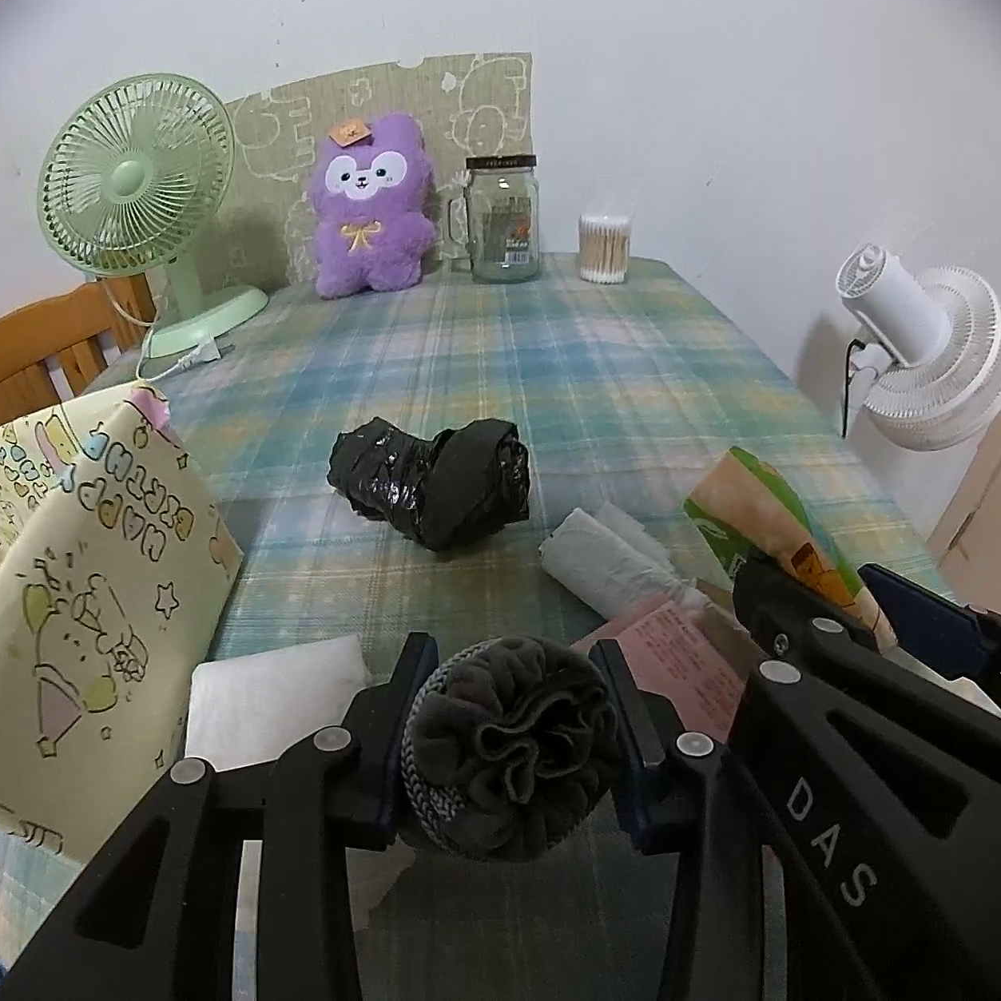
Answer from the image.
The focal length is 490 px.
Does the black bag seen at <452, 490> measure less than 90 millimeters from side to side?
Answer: Yes.
